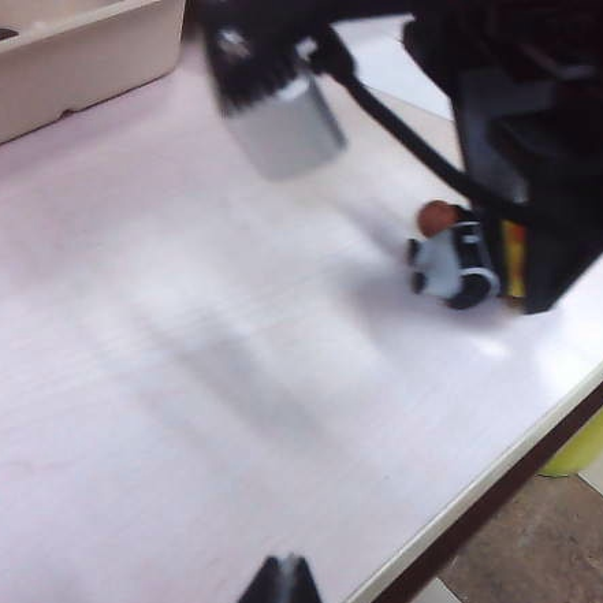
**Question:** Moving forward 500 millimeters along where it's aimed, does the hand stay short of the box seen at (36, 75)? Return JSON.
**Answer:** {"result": false}

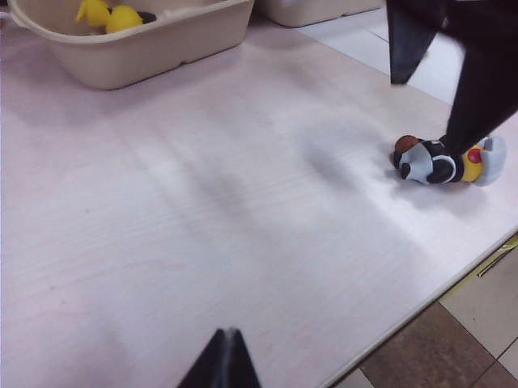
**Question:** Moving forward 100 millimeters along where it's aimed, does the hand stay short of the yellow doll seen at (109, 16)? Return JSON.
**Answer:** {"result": true}

